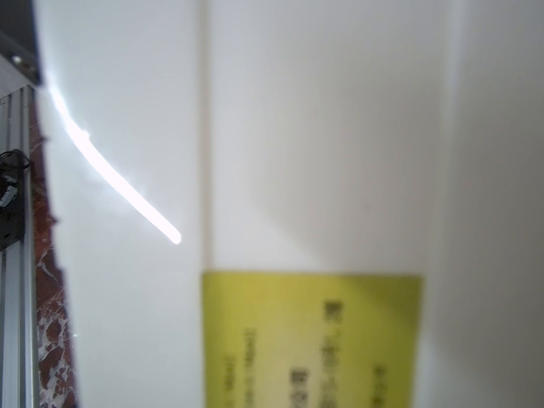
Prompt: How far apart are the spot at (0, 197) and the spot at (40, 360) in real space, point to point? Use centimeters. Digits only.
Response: 27.8

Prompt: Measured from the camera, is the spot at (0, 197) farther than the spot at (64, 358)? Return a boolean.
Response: True

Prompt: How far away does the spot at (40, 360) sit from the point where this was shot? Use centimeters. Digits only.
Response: 27.5

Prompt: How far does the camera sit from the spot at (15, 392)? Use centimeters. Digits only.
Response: 26.5

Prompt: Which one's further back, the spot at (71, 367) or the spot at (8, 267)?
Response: spot at (8, 267)

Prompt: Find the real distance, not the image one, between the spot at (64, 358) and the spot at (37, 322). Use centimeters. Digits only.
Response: 7.2

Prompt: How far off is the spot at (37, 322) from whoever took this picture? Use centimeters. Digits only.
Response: 29.6

